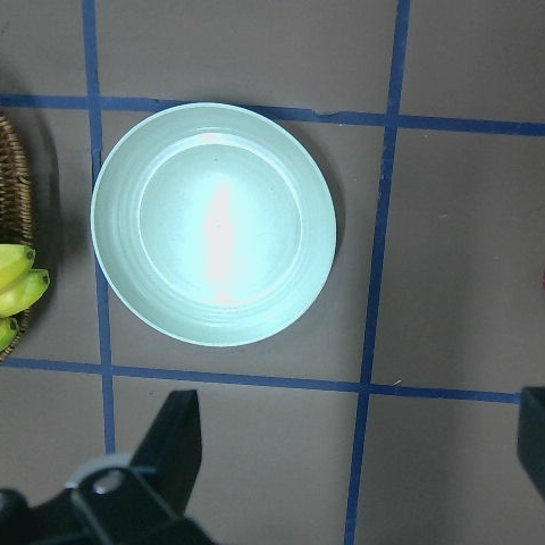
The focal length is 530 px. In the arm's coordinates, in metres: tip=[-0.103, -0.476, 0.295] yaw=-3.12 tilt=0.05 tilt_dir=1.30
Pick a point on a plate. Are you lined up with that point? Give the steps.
Plate: pixel (214, 221)
Where the gripper would land: (347, 226)
Offset right in the picture ≈ -0.112 m
Offset up in the picture ≈ 0.006 m
Picture right, in the arm's axes = (cos(yaw), sin(yaw)) = (cos(-3.12), sin(-3.12)) = (-1.000, -0.022)
Picture up, in the arm's axes = (-sin(yaw), cos(yaw)) = (0.022, -1.000)
Move = offset right × picture right + offset up × picture up = -0.112 × (-1.000, -0.022) + 0.006 × (0.022, -1.000) = (0.112, -0.004) m
New position = tip + move = (-0.103, -0.476) + (0.112, -0.004) = (0.009, -0.480) m
Distance to move = √(0.112² + (-0.004)²) = 0.112 m
Lined up (within 0.02 m)? 0.112 ≥ 0.02, so no
